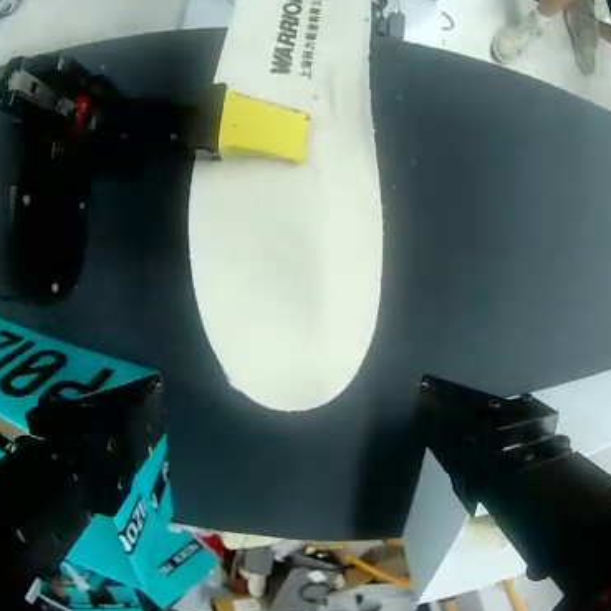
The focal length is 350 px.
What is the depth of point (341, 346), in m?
0.150
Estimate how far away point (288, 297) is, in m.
0.148
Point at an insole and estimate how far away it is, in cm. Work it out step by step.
Location: (285, 182)
Edges: (192, 174), (378, 174)
Apparent span = 378 - 192 = 186 px
Physical span ≈ 7.9 cm
Depth = focal length · physical span / apparent span = 350 · 7.9 / 186 = 14.9 cm
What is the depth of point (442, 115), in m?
0.301
